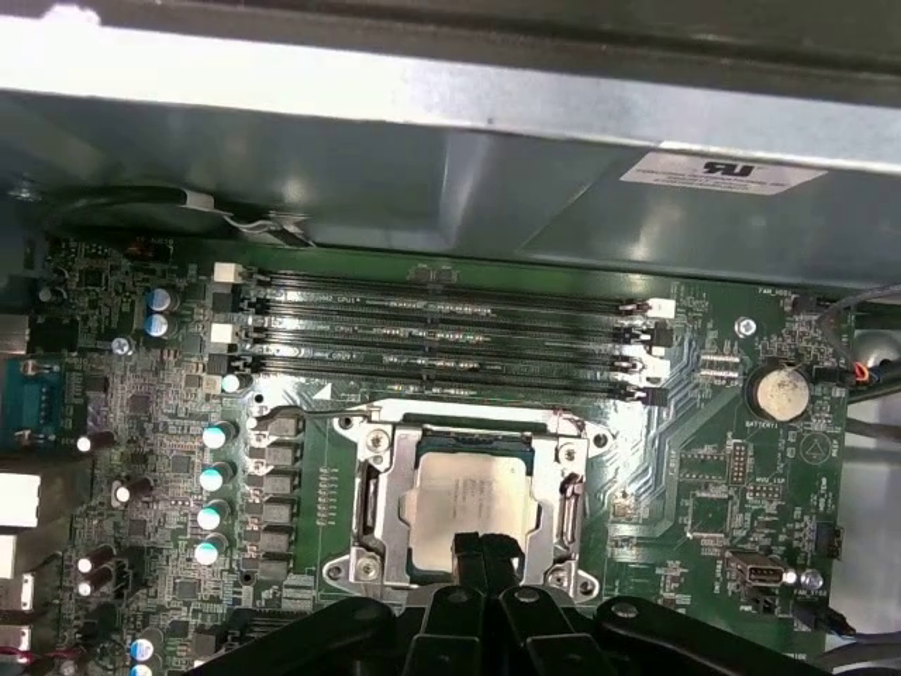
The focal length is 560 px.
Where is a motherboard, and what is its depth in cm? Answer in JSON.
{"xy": [289, 421], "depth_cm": 19.9}
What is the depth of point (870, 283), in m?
0.193
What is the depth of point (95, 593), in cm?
19.9
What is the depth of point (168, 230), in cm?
19.3
